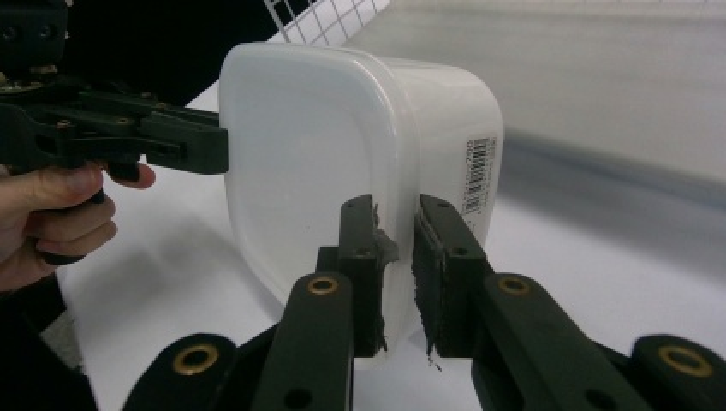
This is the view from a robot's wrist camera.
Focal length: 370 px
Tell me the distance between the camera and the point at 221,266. The camera is 27.9 cm from the point at 221,266.
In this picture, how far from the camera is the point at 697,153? The depth is 18.5 cm.
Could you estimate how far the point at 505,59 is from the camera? 28.4 cm from the camera.
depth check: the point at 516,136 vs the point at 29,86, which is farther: The farther one is the point at 516,136.
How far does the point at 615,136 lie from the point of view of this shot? Maybe 20.7 cm.
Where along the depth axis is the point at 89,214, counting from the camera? It's about 21.8 cm away.
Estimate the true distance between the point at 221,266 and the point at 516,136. The distance is about 22.7 cm.
